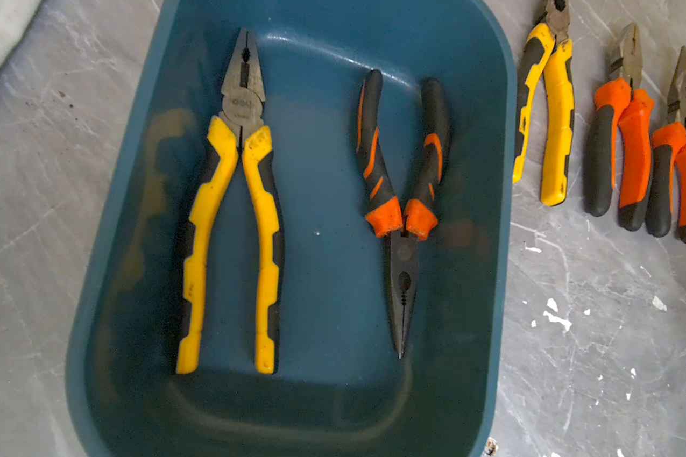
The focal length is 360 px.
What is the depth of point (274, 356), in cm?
18.4
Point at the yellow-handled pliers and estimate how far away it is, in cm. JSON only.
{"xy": [549, 44], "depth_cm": 26.6}
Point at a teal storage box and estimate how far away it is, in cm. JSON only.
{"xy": [355, 432], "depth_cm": 19.8}
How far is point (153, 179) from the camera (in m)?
0.15
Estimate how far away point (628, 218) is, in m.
0.27
